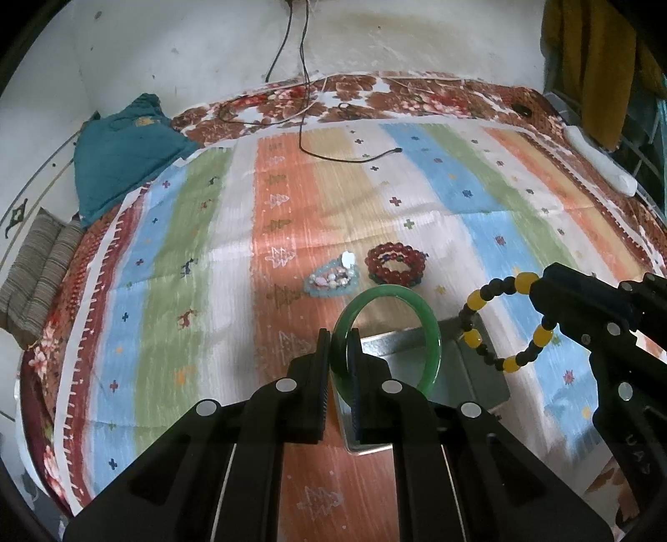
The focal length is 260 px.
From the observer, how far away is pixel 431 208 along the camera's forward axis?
385mm

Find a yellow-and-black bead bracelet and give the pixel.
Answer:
[480, 298]

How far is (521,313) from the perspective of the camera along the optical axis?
0.876 ft

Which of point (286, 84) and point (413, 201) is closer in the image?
point (413, 201)

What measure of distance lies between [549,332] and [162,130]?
3.038 feet

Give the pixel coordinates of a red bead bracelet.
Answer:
(396, 261)

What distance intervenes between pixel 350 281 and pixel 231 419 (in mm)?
260

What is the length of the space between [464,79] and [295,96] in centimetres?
71.3

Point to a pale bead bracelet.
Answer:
(332, 282)

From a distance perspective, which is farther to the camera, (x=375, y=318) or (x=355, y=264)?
(x=355, y=264)

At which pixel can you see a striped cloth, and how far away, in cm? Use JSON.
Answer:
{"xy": [200, 217], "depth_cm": 40.3}

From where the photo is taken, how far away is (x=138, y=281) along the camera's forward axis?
1.080 feet

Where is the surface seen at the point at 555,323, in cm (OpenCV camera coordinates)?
(10.3, 2.3, 8.7)

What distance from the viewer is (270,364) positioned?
0.248 metres

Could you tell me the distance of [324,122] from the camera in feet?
1.992

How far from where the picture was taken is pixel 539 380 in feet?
0.694

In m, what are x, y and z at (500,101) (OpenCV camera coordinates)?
(0.652, -0.696, 0.698)

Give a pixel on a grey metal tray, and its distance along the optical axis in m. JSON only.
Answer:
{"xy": [480, 375], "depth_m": 0.203}

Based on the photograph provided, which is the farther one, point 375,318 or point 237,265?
point 237,265

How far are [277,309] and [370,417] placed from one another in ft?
0.779

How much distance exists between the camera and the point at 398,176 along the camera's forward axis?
440 millimetres

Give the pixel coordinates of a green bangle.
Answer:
[432,329]

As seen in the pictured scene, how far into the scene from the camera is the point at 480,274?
30.8 centimetres
